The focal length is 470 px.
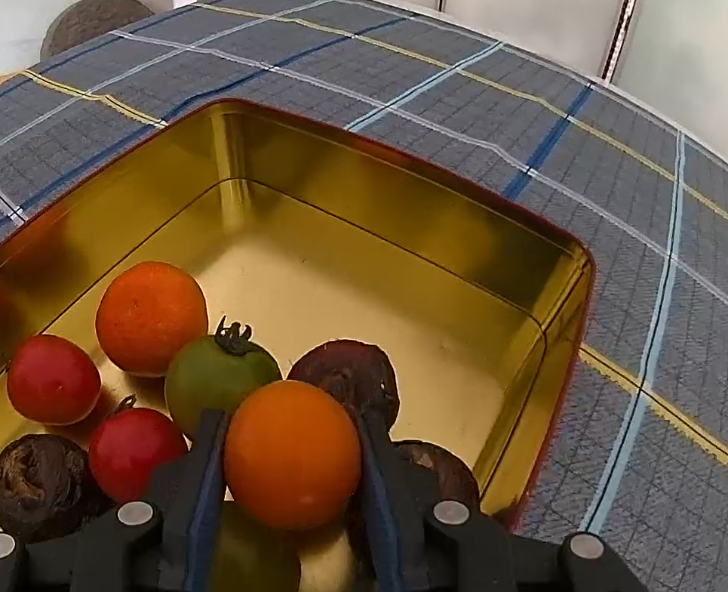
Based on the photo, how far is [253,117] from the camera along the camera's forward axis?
19.3 centimetres

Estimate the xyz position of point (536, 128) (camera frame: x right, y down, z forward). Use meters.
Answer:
(0.129, -0.120, 0.307)

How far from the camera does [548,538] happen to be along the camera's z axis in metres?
0.135

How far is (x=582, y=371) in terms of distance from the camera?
180 millimetres

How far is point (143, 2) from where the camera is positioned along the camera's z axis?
132.2 cm

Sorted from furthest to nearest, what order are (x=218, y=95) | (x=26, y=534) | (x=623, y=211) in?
(x=218, y=95) > (x=623, y=211) > (x=26, y=534)

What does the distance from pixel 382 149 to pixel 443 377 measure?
90 millimetres

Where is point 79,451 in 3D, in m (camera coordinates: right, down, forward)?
(-0.086, 0.049, 0.118)

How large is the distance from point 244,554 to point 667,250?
0.900 ft

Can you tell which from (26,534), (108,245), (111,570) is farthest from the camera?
(108,245)

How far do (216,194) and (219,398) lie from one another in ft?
0.419

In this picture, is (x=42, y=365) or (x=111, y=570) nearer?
(x=111, y=570)

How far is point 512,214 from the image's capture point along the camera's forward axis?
163 millimetres

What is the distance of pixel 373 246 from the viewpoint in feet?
0.683

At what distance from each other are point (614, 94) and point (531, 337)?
35.3cm

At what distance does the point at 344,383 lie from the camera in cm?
13.5

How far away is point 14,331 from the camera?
0.144 metres

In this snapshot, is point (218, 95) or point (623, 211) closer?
point (623, 211)

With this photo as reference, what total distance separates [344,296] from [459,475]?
92 millimetres

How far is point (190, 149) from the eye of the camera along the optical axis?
191mm

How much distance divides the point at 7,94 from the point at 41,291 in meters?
0.314

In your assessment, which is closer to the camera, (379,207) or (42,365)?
(42,365)

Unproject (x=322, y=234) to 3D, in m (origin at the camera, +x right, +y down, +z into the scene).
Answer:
(-0.019, -0.028, 0.211)
